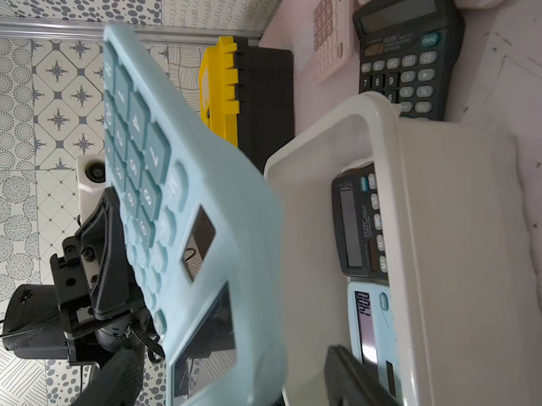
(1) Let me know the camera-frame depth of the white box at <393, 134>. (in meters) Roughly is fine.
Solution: Estimated at 0.18m.
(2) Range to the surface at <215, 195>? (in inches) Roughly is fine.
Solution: Its depth is about 3in.
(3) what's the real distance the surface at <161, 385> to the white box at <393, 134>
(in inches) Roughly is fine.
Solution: Straight line: 33in.
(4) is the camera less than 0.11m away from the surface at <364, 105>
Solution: no
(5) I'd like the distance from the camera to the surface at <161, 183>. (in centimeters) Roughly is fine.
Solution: 10cm from the camera.
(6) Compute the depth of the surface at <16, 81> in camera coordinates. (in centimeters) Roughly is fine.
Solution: Looks like 59cm.
